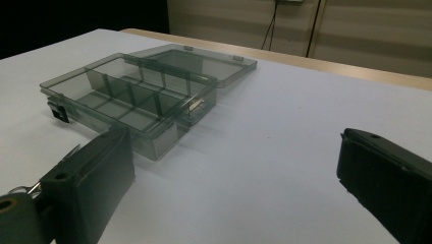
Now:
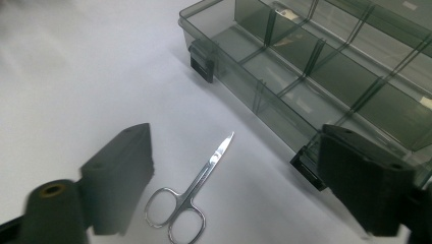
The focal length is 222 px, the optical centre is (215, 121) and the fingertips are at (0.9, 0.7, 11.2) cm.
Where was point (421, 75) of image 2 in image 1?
[197, 92]
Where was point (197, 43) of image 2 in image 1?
[51, 98]
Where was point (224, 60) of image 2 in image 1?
[74, 106]
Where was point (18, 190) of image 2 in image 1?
out of view
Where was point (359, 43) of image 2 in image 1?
[168, 85]
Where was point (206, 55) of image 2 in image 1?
[56, 103]
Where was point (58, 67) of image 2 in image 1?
out of view
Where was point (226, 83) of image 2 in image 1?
[81, 122]
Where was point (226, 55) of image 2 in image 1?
[74, 102]
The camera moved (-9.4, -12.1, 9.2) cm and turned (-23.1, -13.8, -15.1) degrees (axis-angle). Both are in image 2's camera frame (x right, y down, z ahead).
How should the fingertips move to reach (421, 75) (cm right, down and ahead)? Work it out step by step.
In image 1: (197, 92)
Lens distortion: small
Corrected for the turn = (197, 92) rotated by (23.1, 13.8, 15.1) degrees = (275, -7)
Parallax in x = 275 - 421 = -146 px
Pixels from centre = 275 - 215 = 60 px
Depth = (focal length * move right - pixels from centre * move ahead) / parallax = (222 * (-9.4) - 60 * 9.2) / (-146) = (-2086.8 - 552) / (-146) = -2638.8 / (-146) = 18.1 cm
Right of the camera = (x - centre x) * depth / focal length = (421 - 215) * 18.1 / 222 = 16.8 cm
Down from the camera = (y - centre y) * depth / focal length = (75 - 121) * 18.1 / 222 = -3.8 cm
From the fingertips = (right, down, depth) - fingertips = (16.8, -3.8, 18.1) - (0.9, 0.7, 11.2) = (15.9, -4.5, 6.9) cm
Would closing now pinch that exact spot? no
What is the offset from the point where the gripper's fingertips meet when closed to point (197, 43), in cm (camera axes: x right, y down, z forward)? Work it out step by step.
In image 1: (51, 98)
Lens distortion: small
Corrected for the turn = (51, 98) rotated by (23.1, 13.8, 15.1) degrees = (127, -30)
Parallax in y = -30 - 43 = -73 px
Pixels from centre = -30 - 121 = -151 px
Depth = (focal length * move down - pixels from centre * move ahead) / parallax = (222 * (-12.1) - (-151) * 9.2) / (-73) = (-2686.2 - (-1389.2)) / (-73) = -1297 / (-73) = 17.8 cm
Right of the camera = (x - centre x) * depth / focal length = (197 - 215) * 17.8 / 222 = -1.4 cm
Down from the camera = (y - centre y) * depth / focal length = (43 - 121) * 17.8 / 222 = -6.3 cm
From the fingertips = (right, down, depth) - fingertips = (-1.4, -6.3, 17.8) - (0.9, 0.7, 11.2) = (-2.3, -7.0, 6.6) cm
Would closing now pinch that exact spot? no
